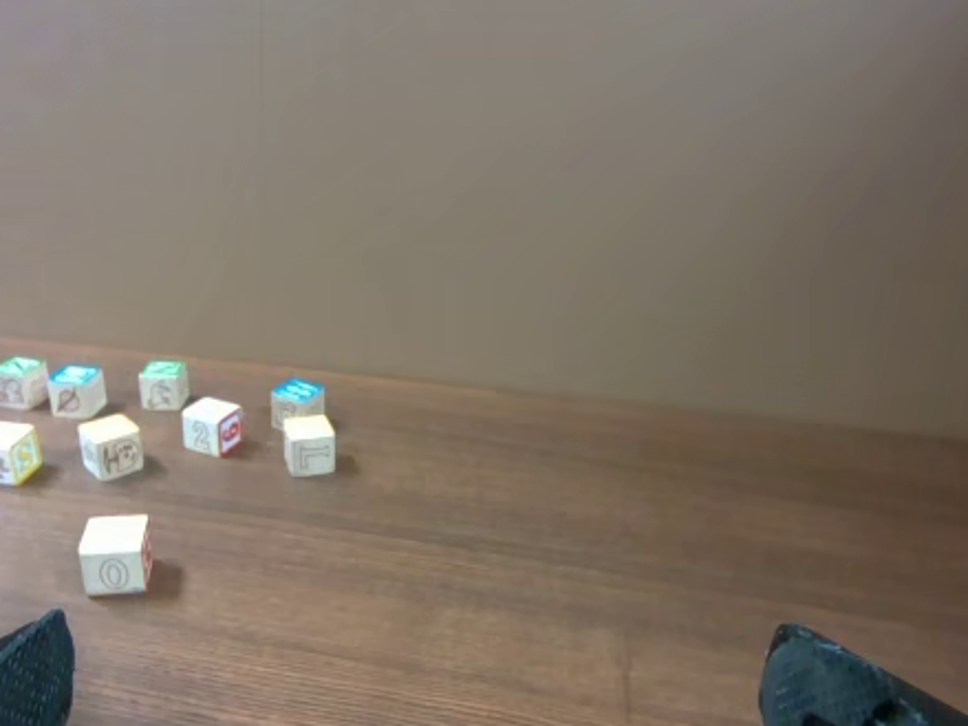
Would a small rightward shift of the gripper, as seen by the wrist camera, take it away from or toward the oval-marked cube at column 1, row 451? Away from.
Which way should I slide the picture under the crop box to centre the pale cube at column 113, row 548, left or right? Right.
